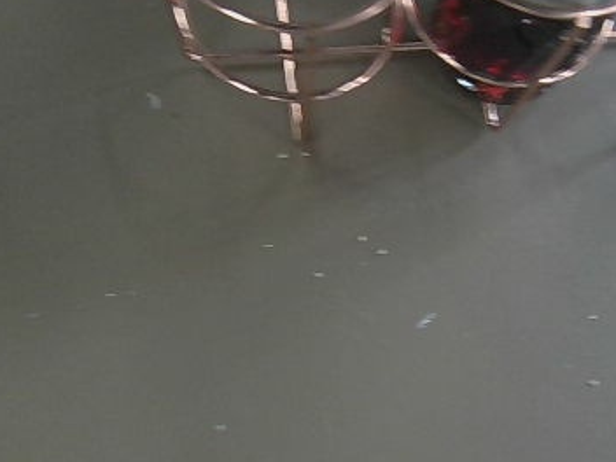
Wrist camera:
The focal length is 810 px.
How much distance separates the camera from the spot at <468, 436>? A rough figure will do. Answer in a sentence.
Answer: The z-distance from the camera to the spot at <468, 436> is 342 mm.
Camera-to-spot at <286, 105> range? A rough figure will do. Answer in a sentence.
Answer: The camera sees the spot at <286, 105> at a depth of 371 mm.
In this image, is the spot at <499, 408> over 640 mm away from the camera?
Answer: no
From the camera, how far is the spot at <545, 233>? A rough figure will do. Answer in a sentence.
Answer: Seen from the camera, the spot at <545, 233> lies at a depth of 363 mm.
Could you tell me how far apart the spot at <594, 291> and the spot at <499, 408> really are? A rough figure will do. Answer in a sentence.
Answer: distance from the spot at <594, 291> to the spot at <499, 408> is roughly 69 mm
